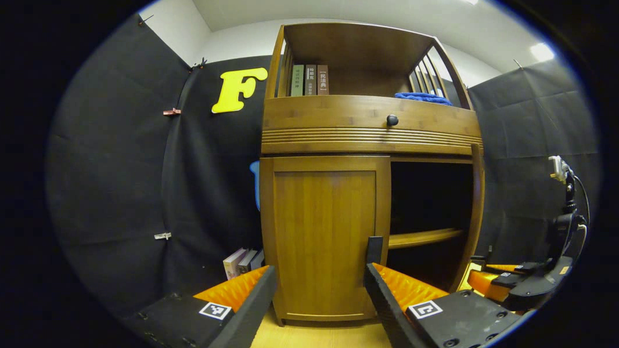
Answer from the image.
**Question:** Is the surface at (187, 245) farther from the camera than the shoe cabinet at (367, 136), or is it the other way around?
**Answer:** surface at (187, 245)

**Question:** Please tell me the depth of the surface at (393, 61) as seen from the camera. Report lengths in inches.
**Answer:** 8.8

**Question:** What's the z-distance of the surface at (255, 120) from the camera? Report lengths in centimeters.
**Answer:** 30.5

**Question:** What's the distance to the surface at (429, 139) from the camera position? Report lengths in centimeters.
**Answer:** 12.2

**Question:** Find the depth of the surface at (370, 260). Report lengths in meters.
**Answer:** 0.115

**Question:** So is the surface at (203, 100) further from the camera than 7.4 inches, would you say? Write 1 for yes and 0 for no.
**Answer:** 1

